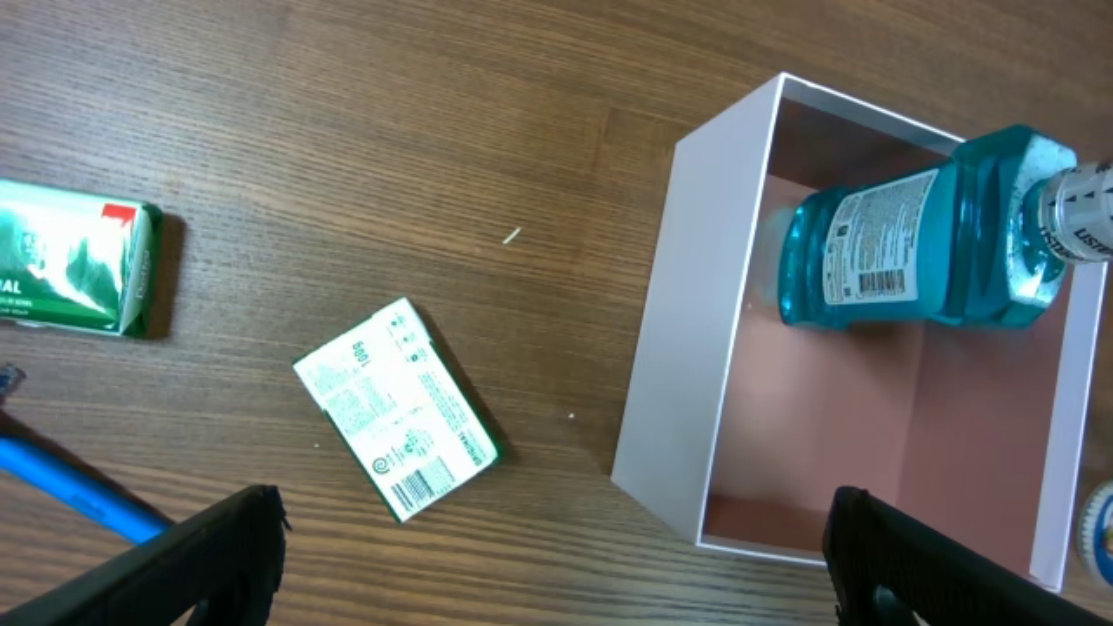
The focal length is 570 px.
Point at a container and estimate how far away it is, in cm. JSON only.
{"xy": [670, 376], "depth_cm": 25.9}
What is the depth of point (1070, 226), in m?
0.183
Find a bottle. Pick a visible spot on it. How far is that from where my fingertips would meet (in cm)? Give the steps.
Where the fingertips would meet: pixel (552, 513), depth ≈ 9.5 cm
Bottle: pixel (913, 253), depth ≈ 23.5 cm
Ahead = object depth - fingertip depth = 23.5 - 9.5 = 14.0 cm
Right of the fingertips ≈ 15.0 cm
Down from the fingertips ≈ -5.9 cm
Distance = sqrt(ahead^2 + right^2 + down^2) = sqrt(14.0^2 + 15.0^2 + (-5.9)^2) = 21.3 cm
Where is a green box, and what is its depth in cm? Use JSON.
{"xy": [73, 266], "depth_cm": 22.0}
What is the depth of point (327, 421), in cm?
26.6
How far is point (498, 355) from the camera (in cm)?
28.7
